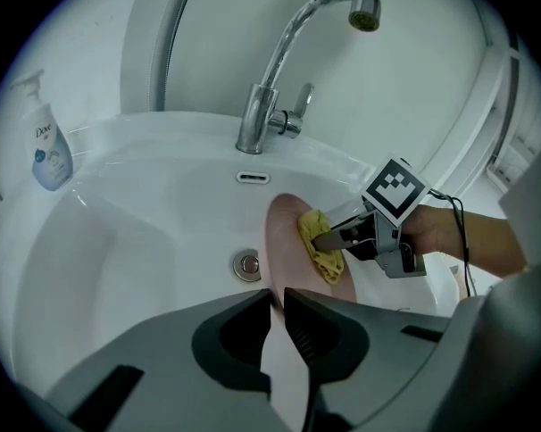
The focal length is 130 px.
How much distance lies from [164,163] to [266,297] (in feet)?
0.674

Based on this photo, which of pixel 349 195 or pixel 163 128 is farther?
pixel 349 195

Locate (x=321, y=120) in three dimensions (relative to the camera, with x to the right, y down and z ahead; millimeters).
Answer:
(159, -306, 361)

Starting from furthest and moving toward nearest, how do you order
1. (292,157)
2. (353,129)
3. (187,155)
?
(353,129) → (292,157) → (187,155)

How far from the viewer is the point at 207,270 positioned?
20.7 centimetres

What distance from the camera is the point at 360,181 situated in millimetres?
394

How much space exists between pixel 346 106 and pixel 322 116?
0.108 m

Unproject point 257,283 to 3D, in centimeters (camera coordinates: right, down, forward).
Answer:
(-2.4, 12.0, 22.2)

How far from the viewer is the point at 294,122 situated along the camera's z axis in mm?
200

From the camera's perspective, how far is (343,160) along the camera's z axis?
33.8 cm

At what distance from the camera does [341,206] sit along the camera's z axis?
0.312 metres

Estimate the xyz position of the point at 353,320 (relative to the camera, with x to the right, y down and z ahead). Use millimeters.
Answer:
(39, 50, 47)

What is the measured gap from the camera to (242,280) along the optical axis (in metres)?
0.217

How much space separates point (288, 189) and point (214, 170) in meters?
0.130

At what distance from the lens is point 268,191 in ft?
0.763

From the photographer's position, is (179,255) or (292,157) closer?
(179,255)

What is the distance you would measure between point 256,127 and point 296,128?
7.0cm

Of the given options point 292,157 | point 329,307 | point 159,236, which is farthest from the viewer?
point 292,157

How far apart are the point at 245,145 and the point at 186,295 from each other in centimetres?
26.2

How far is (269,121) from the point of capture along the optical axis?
0.623 feet

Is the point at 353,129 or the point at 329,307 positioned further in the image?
the point at 353,129

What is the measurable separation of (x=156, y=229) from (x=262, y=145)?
24.2 cm

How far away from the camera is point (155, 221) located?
19.8cm
